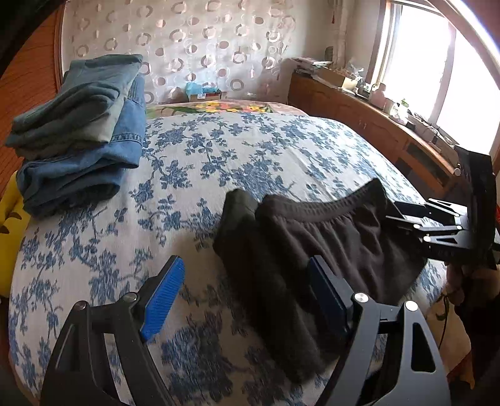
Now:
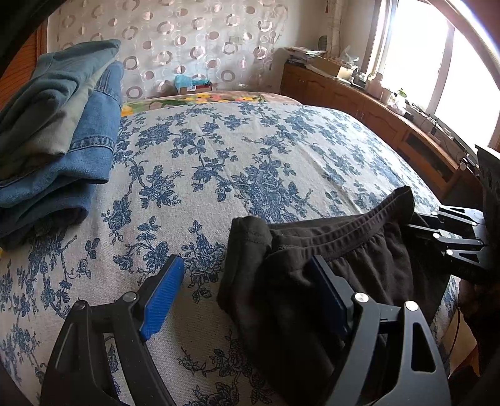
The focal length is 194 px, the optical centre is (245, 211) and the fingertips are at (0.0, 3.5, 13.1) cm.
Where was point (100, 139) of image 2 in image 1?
[133, 135]
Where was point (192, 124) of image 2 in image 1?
[202, 130]
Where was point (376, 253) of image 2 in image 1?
[342, 229]
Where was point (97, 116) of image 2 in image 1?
[129, 118]
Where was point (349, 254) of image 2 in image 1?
[316, 225]
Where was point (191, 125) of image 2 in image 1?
[201, 131]
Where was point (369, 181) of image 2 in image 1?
[349, 179]
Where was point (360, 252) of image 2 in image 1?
[327, 225]
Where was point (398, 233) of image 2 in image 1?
[372, 220]
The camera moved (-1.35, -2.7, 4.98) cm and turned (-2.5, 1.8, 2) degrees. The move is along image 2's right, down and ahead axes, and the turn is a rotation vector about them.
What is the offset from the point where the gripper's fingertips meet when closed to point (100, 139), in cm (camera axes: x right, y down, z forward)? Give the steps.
Match in image 1: (133, 135)
Lens distortion: too large to triangulate
Estimated depth: about 11.2 cm
Right of the camera: about -11.3 cm
Down from the camera: about -5.6 cm
From the fingertips = (right, down, depth) - fingertips = (-11.3, -5.6, 11.2) - (0.0, 3.5, 13.1) = (-11.3, -9.1, -1.9) cm
Between the fingers? no
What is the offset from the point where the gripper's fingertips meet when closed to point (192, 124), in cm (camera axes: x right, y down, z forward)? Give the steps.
Match in image 1: (202, 130)
Lens distortion: too large to triangulate
Estimated depth: about 23.9 cm
Right of the camera: about -7.1 cm
Down from the camera: about -11.8 cm
From the fingertips = (right, down, depth) - fingertips = (-7.1, -11.8, 23.9) - (0.0, 3.5, 13.1) = (-7.1, -15.3, 10.8) cm
Between the fingers? no
